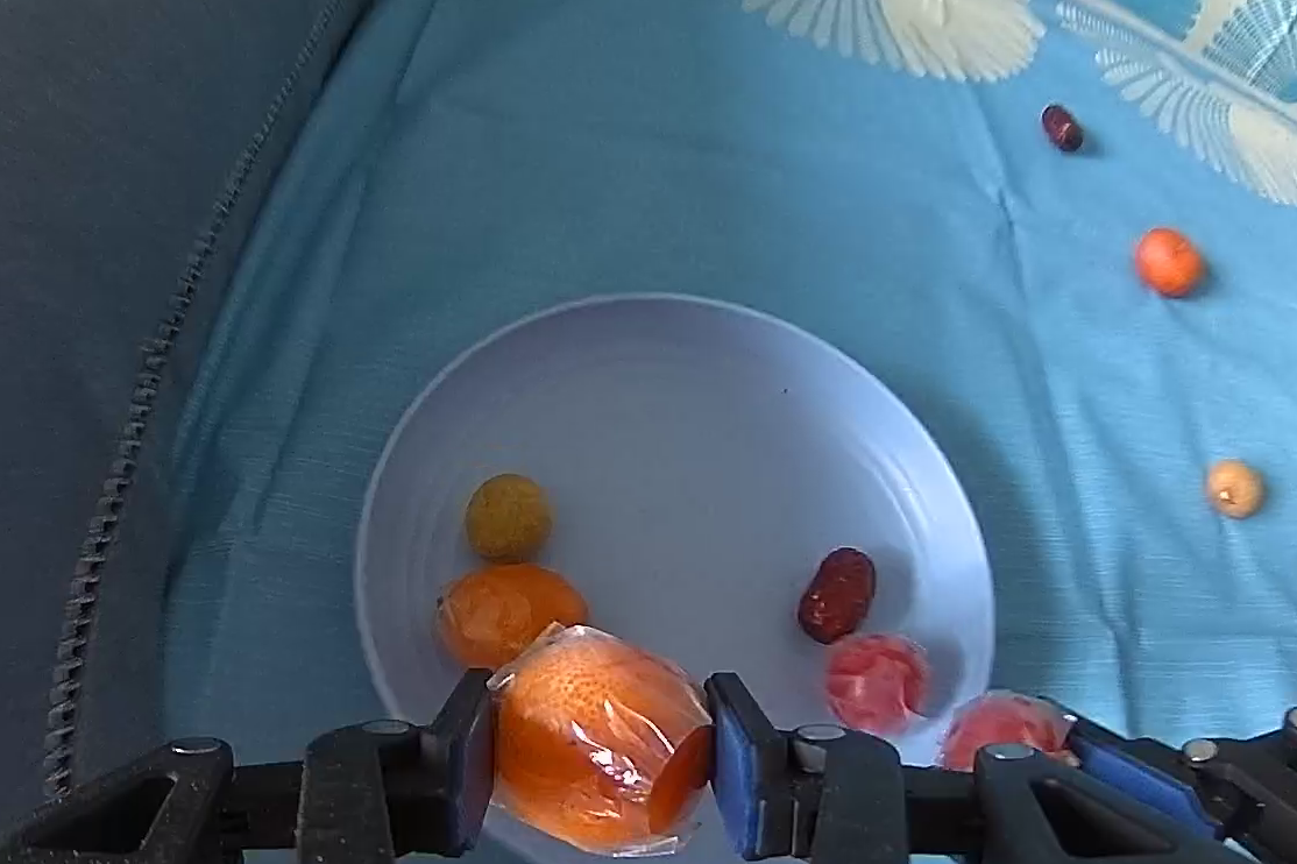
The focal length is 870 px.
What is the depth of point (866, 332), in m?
0.343
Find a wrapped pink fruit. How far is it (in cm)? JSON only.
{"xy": [878, 677], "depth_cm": 24.2}
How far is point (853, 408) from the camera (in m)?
0.294
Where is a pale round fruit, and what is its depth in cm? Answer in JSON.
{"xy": [1235, 487], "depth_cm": 31.4}
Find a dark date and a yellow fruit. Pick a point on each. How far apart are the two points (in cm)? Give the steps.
Dark date: pixel (836, 596), depth ≈ 26.0 cm
Yellow fruit: pixel (507, 517), depth ≈ 25.6 cm
Offset in the image plane ≈ 10.3 cm
Depth offset = 26.0 - 25.6 = 0.4 cm
Distance = sqrt(offset in the image plane^2 + depth offset^2) = sqrt(10.3^2 + 0.4^2) = 10.3 cm
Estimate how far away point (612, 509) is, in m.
0.277
